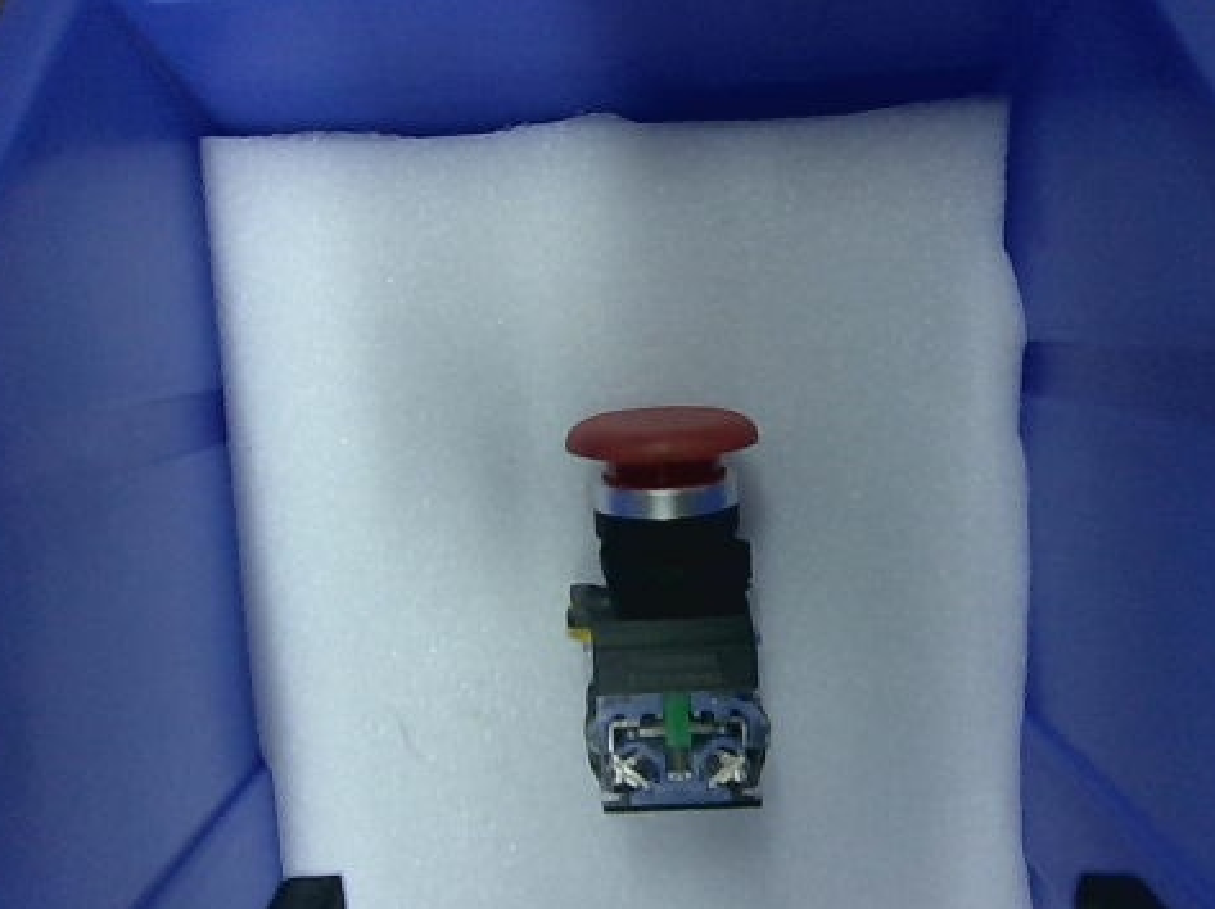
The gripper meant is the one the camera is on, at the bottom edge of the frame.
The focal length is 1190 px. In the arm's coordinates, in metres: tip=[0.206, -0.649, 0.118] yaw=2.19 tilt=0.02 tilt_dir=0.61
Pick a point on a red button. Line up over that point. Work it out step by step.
Red button: at (671, 597)
Spot straight below the gripper: (691, 712)
Offset right in the image ≈ -0.003 m
Offset up in the image ≈ 0.023 m
Image right, in the arm's axes = (cos(yaw), sin(yaw)) = (cos(2.19), sin(2.19)) = (-0.580, 0.814)
Image up, in the arm's axes = (-sin(yaw), cos(yaw)) = (-0.814, -0.580)
Move = offset right × image right + offset up × image up = -0.003 × (-0.580, 0.814) + 0.023 × (-0.814, -0.580) = (-0.017, -0.016) m
New position = tip + move = (0.206, -0.649) + (-0.017, -0.016) = (0.189, -0.665) m
Length of the move = √((-0.017)² + (-0.016)²) = 0.023 m
Lined up before moving (within 0.02 m)? 0.023 ≥ 0.02, so no
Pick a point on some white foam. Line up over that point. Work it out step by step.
White foam: at (389, 414)
Spot straight below the gripper: (691, 712)
Offset right in the image ≈ -0.063 m
Offset up in the image ≈ 0.057 m
Image right, in the arm's axes = (cos(yaw), sin(yaw)) = (cos(2.19), sin(2.19)) = (-0.580, 0.814)
Image up, in the arm's axes = (-sin(yaw), cos(yaw)) = (-0.814, -0.580)
Move = offset right × image right + offset up × image up = -0.063 × (-0.580, 0.814) + 0.057 × (-0.814, -0.580) = (-0.010, -0.084) m
New position = tip + move = (0.206, -0.649) + (-0.010, -0.084) = (0.196, -0.733) m
Length of the move = √((-0.010)² + (-0.084)²) = 0.085 m
Lined up before moving (within 0.02 m)? 0.085 ≥ 0.02, so no
